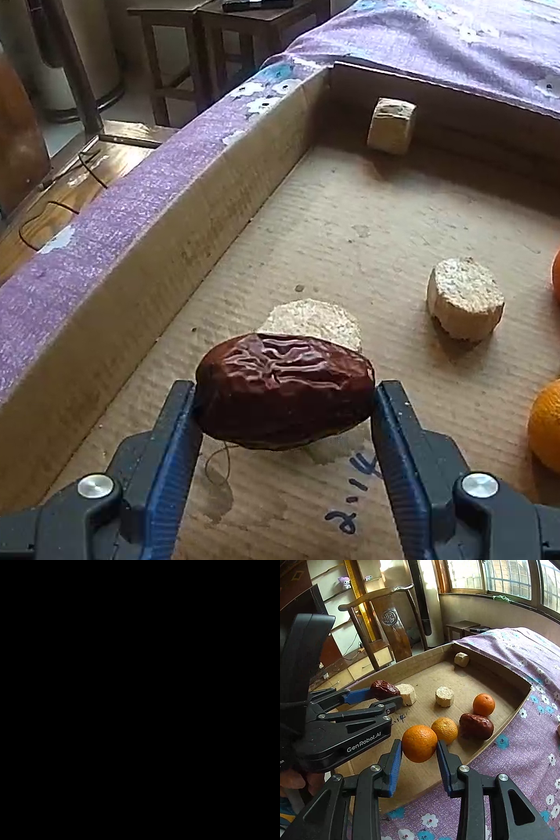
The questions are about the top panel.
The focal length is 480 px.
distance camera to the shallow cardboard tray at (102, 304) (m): 0.149
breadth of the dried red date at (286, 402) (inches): 1.1
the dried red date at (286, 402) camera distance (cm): 10.3
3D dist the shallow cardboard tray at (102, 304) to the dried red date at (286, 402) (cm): 7.8
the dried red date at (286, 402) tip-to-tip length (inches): 1.7
